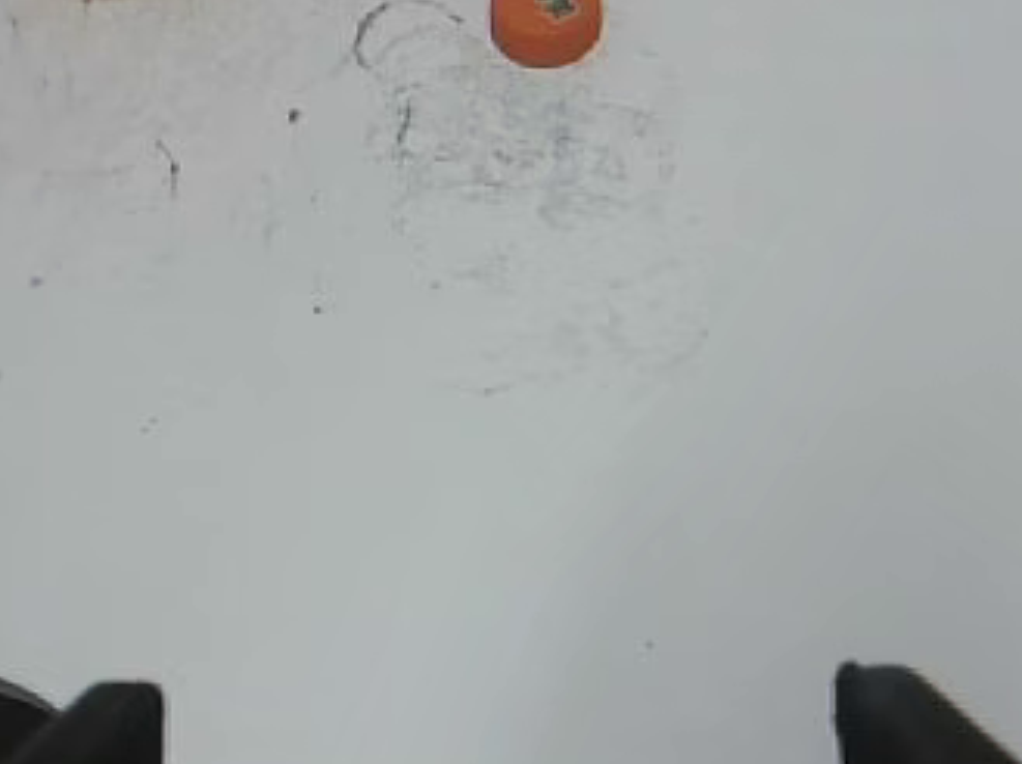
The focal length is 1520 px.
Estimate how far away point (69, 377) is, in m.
0.359
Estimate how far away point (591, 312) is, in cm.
36.5
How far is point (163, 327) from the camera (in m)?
0.364
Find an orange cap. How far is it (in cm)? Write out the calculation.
Location: (548, 10)
Endpoints: (492, 10), (601, 10)
Apparent span = 601 - 492 = 109 px
Real span ~ 2.8 cm
Depth = focal length * real span / apparent span = 1520 * 2.8 / 109 = 39.0 cm
